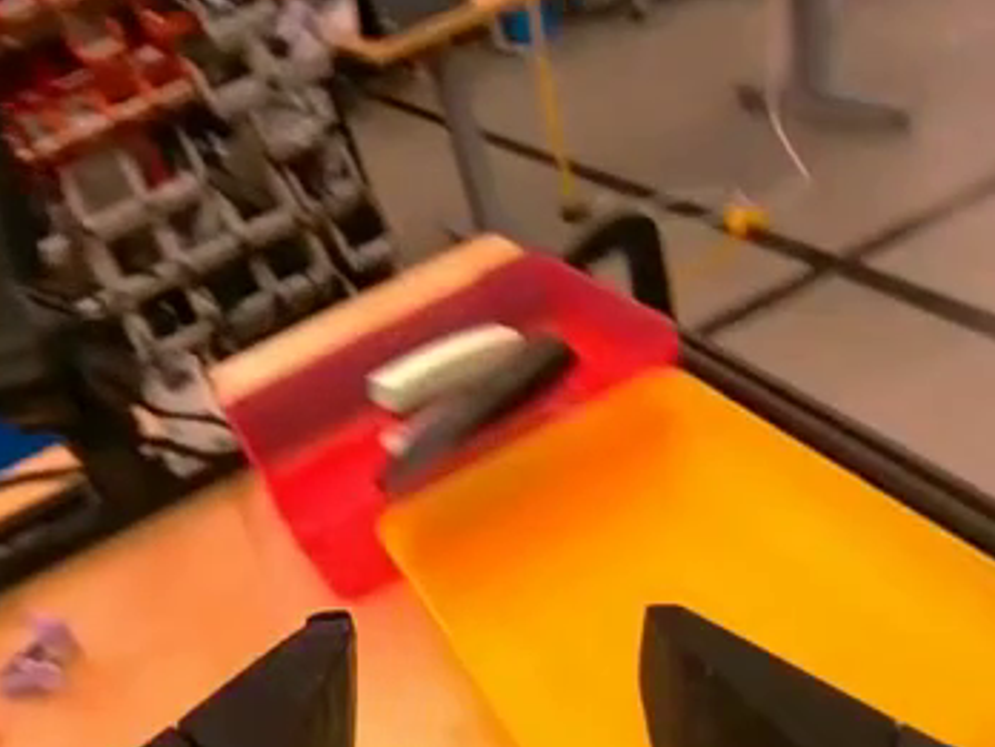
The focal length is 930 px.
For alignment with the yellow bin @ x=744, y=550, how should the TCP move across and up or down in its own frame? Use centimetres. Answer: right: 16.0, then down: 13.9
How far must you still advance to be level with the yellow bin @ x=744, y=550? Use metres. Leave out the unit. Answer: 0.332
